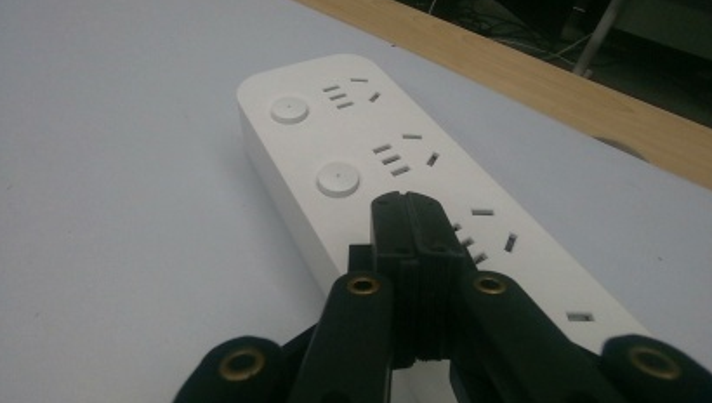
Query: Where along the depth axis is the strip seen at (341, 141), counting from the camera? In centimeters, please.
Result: 14.3 cm.
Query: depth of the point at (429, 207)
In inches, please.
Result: 3.6 in.
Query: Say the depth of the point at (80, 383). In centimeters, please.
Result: 11.6 cm.
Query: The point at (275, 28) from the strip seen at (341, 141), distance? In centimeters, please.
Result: 16.0 cm.
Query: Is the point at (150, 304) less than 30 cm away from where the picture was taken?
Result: Yes.
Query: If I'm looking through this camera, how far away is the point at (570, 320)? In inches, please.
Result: 4.2 in.
